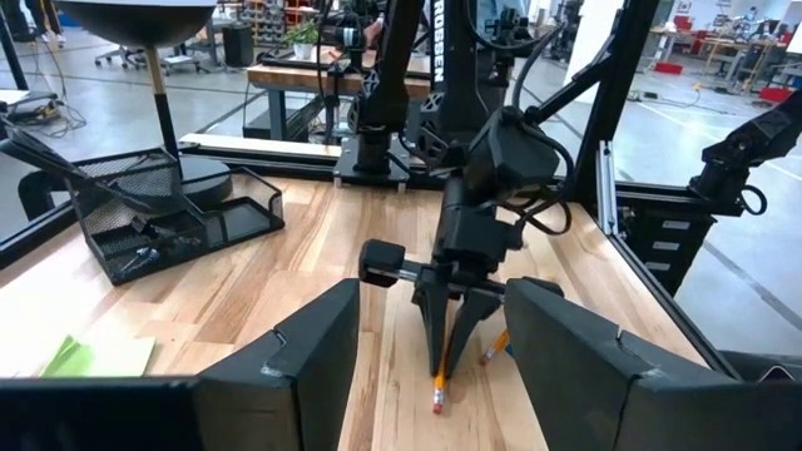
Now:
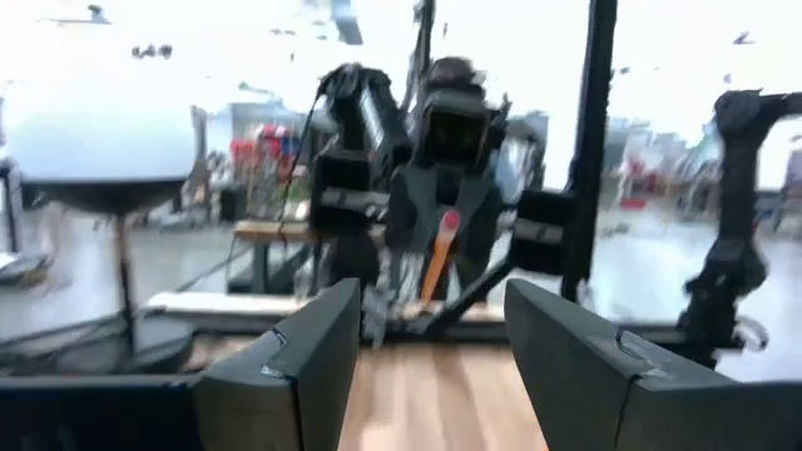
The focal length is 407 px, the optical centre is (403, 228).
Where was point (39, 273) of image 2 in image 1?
[52, 112]
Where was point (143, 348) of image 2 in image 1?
[188, 179]
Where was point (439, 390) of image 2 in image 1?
hidden
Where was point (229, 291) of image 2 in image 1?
[248, 136]
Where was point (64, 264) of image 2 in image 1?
[74, 103]
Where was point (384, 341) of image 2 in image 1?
[407, 185]
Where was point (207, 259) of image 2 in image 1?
[219, 104]
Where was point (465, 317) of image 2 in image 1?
hidden
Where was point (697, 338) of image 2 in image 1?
[702, 202]
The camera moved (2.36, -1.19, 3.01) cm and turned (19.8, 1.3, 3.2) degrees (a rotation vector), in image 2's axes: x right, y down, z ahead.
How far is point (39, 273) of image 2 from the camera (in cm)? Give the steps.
In image 1: (52, 112)
Lens distortion: small
Without the rotation = (52, 112) rotated by (-19.8, -1.3, -3.2) degrees = (44, 274)
Disparity in x = 44 - 39 = 5 px, too small to triangulate
Depth ≈ 341.1 cm
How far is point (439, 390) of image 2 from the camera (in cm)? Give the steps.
In image 1: hidden, so can't triangulate
Depth ≈ 52.6 cm
